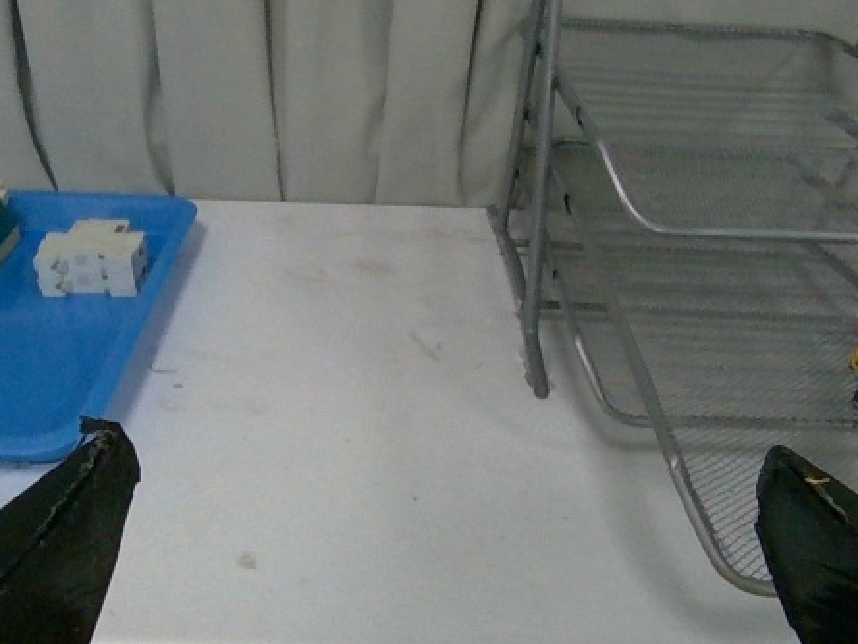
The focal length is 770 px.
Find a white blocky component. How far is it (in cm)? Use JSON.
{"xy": [97, 257], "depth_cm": 58.9}
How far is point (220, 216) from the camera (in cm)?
72.7
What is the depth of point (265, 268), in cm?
64.8
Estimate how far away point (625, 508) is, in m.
0.433
